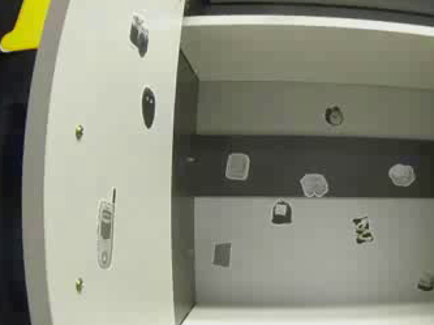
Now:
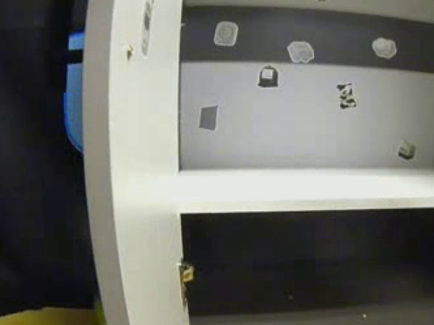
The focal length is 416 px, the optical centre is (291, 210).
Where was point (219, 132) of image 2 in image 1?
[233, 269]
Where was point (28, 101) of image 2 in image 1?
hidden
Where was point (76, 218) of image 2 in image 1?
out of view
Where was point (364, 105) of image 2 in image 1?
[381, 239]
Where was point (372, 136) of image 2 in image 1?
[390, 270]
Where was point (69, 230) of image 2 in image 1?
out of view
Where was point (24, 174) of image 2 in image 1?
hidden
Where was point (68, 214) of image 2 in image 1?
out of view
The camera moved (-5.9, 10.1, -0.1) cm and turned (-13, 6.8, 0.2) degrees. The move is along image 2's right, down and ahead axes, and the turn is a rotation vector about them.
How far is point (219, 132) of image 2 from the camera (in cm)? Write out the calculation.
Match in image 1: (233, 269)
Lens distortion: too large to triangulate
Estimated depth: about 68.3 cm
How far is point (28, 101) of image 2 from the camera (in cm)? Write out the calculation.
Match in image 1: hidden, so can't triangulate
Estimated depth: about 68.6 cm
